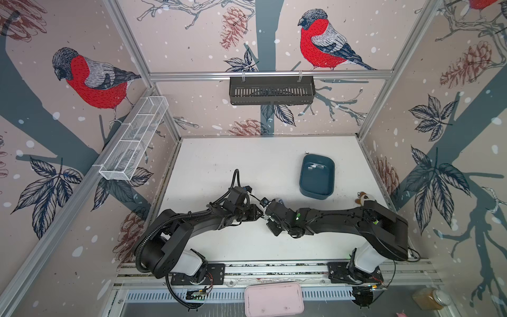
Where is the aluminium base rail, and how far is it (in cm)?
(323, 281), 73.0 cm
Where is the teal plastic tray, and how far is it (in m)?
(317, 172), 1.060 m
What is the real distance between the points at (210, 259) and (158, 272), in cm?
41.1
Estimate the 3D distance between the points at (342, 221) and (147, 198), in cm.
90.8
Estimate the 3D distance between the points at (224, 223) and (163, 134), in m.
0.736
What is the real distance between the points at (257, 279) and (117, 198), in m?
0.640
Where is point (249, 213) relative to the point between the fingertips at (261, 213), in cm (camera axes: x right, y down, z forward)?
-4.9, -3.2, -9.1
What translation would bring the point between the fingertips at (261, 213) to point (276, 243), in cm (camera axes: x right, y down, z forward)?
6.7, 11.1, -5.3
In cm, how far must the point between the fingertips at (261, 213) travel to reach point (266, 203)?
14.2
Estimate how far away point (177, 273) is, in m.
0.750
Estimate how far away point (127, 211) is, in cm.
83.7
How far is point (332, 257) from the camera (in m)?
0.796
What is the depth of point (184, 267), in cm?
57.2
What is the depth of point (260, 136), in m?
1.279
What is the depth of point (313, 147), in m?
1.170
